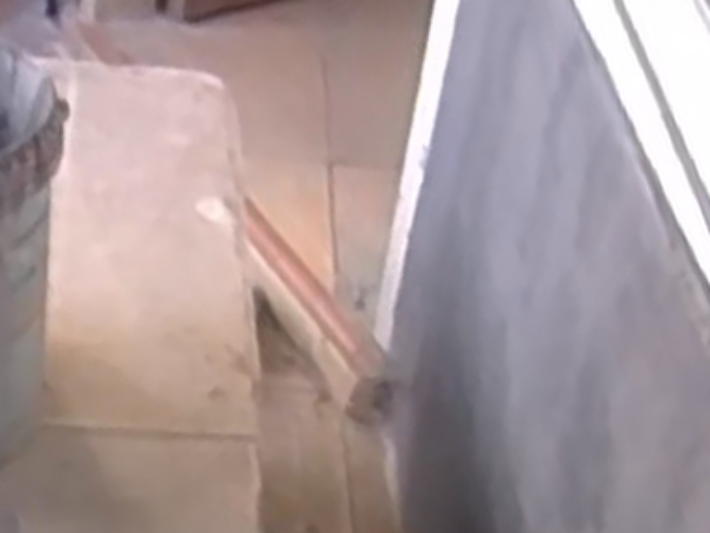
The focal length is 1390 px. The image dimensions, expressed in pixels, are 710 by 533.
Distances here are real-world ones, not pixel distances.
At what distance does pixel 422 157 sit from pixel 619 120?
570 millimetres

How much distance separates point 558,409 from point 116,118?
45.8 centimetres

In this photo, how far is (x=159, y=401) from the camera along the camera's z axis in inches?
32.47

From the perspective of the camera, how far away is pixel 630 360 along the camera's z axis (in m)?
0.712

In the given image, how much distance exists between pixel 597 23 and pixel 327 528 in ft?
2.140

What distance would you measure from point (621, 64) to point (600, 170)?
0.061 metres

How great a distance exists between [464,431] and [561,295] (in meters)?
0.283

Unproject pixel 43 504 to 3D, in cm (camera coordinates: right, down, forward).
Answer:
(-16.7, 12.8, 73.7)

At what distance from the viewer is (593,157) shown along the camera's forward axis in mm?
826

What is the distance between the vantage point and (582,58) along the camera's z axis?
87.6 centimetres

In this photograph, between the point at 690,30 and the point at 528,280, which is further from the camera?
the point at 528,280

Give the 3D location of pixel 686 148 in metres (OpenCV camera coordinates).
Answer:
(0.155, -0.056, 0.675)

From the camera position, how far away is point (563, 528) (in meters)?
0.806

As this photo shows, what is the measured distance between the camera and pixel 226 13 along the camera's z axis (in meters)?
2.197

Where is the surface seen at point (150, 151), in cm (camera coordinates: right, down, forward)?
(-16.1, -9.0, 108.4)

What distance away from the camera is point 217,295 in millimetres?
917

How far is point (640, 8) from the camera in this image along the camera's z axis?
0.802 metres

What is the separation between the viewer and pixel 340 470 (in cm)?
141.8

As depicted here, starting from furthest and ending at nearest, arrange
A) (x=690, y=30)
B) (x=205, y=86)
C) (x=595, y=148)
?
(x=205, y=86) → (x=595, y=148) → (x=690, y=30)

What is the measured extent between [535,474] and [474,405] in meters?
0.217

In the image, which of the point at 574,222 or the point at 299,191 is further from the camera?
the point at 299,191

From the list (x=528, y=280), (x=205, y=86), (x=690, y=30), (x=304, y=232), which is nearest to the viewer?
(x=690, y=30)

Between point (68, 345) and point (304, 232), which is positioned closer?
point (68, 345)
